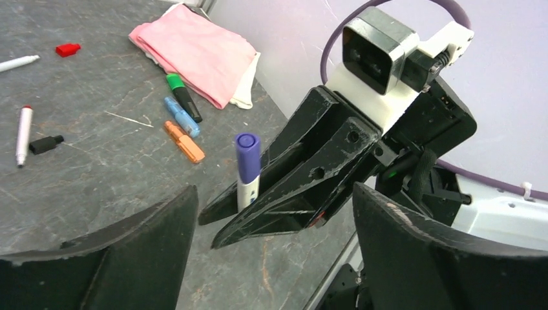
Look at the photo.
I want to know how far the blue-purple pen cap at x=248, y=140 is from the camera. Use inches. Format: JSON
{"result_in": 5.4}
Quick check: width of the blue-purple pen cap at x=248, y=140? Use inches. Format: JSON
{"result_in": 0.5}
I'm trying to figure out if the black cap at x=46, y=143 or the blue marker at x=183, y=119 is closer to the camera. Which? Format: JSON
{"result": "black cap"}
